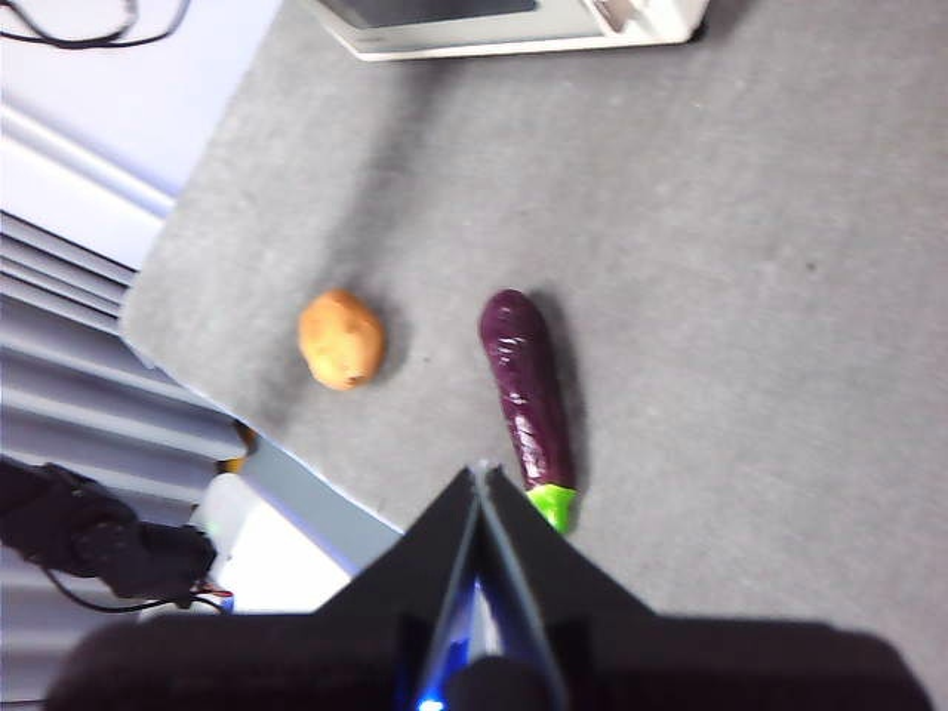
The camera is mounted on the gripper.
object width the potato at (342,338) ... 6 cm.
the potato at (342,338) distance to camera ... 51 cm.
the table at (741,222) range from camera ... 41 cm.
